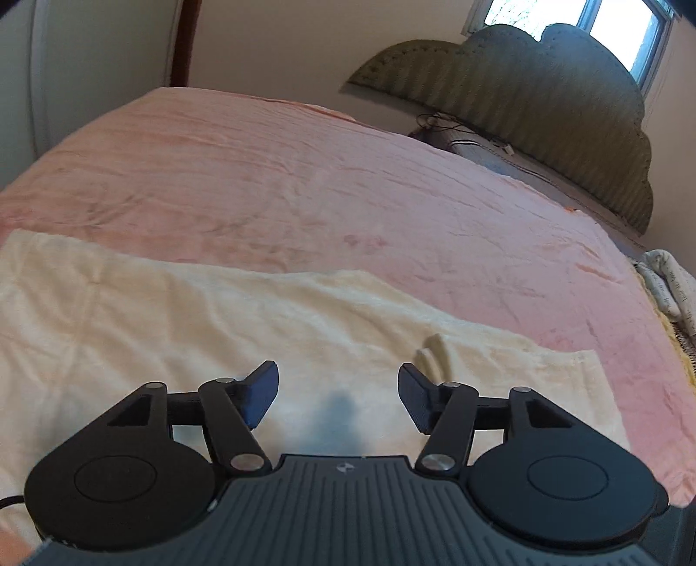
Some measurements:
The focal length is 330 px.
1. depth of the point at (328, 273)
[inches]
That's 10 in.
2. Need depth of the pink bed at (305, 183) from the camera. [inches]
About 14 in from the camera.
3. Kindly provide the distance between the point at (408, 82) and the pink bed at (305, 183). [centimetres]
Roughly 111 cm.
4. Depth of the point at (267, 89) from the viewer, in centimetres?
119 cm or so.
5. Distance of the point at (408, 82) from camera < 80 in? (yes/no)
Yes
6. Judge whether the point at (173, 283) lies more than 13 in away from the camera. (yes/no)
No
